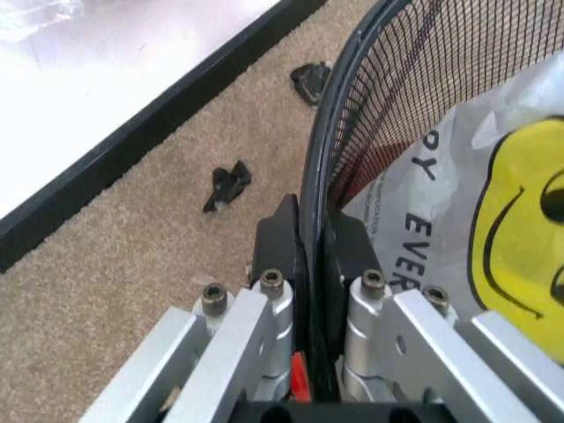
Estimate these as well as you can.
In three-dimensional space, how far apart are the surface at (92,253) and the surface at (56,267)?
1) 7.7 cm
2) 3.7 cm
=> 2
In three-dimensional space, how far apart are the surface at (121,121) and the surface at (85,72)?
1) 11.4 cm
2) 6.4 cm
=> 2
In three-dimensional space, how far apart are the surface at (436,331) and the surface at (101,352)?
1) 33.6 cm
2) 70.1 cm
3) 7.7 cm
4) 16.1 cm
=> 1
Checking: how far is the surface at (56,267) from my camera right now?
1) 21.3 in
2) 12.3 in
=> 2
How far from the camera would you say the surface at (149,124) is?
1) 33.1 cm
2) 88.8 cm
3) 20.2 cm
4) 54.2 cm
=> 1
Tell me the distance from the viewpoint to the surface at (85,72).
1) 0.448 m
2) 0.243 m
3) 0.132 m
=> 2
